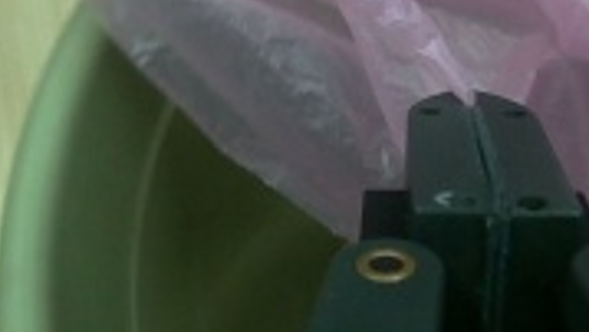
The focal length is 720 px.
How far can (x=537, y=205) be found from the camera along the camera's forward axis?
3.22 inches

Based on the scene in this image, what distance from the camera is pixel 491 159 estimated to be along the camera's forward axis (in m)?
0.093

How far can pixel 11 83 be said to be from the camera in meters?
0.368

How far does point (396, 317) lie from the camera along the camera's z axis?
0.066m

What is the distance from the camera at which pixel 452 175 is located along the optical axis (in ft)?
0.292

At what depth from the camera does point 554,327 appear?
75 mm

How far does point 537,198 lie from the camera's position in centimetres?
8.2

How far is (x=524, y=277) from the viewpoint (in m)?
0.079
